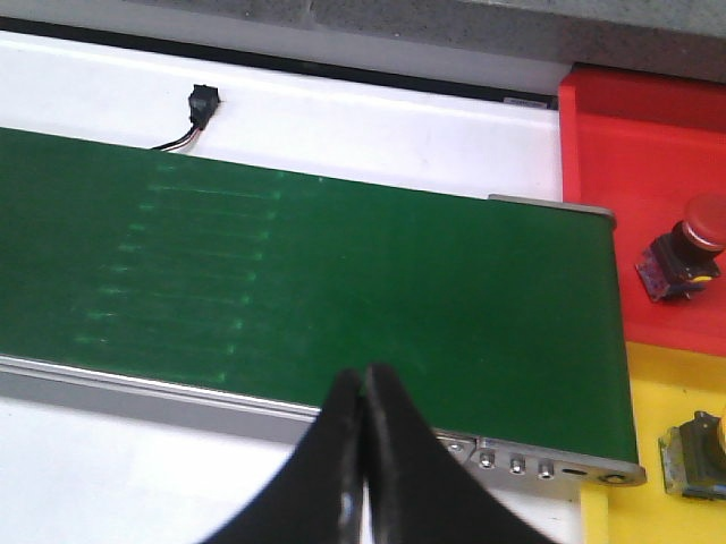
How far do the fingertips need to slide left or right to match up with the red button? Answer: Right: 8.0 inches.
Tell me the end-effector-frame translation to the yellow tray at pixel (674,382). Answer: Right: 7.6 inches, down: 5.0 inches, forward: 8.2 inches.
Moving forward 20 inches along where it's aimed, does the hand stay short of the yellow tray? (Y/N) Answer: N.
